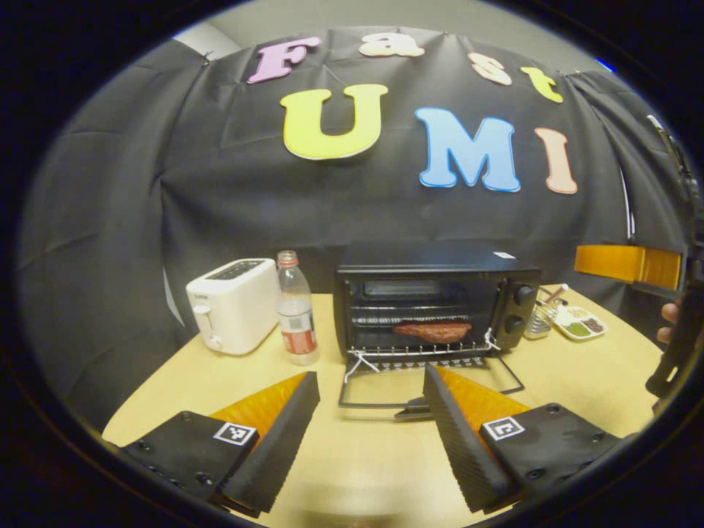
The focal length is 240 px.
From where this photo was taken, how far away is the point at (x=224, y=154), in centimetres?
About 64.5 cm from the camera.
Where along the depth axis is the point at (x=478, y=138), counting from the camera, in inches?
Estimated at 23.2 in.
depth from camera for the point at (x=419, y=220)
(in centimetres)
Roughly 68.1 cm from the viewpoint.
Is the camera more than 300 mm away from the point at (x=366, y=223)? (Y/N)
Y
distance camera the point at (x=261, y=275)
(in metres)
The depth is 0.501 m.
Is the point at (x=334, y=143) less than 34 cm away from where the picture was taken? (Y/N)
N
